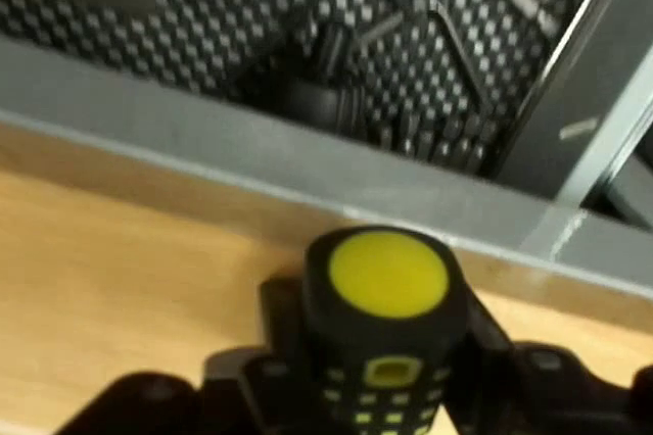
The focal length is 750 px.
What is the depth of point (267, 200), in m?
0.162
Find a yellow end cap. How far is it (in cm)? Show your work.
Location: (387, 271)
Edges: (328, 275), (448, 275)
Span in the image = 448 - 328 = 120 px
Actual span ≈ 2.3 cm
Distance from the camera = focal length × actual span / span in the image = 750 × 2.3 / 120 = 14.4 cm
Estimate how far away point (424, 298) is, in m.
0.138
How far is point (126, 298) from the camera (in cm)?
16.0
